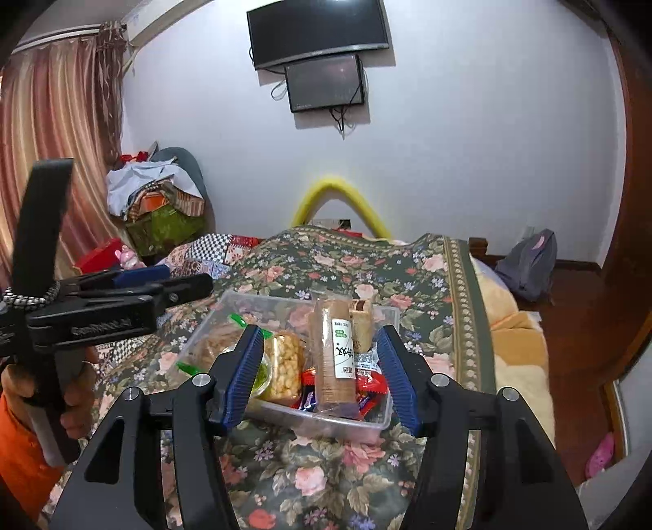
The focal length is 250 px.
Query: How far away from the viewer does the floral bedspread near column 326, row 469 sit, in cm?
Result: Around 20.2 cm.
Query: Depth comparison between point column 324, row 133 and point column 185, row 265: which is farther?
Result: Point column 324, row 133.
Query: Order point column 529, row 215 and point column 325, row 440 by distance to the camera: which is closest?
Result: Point column 325, row 440.
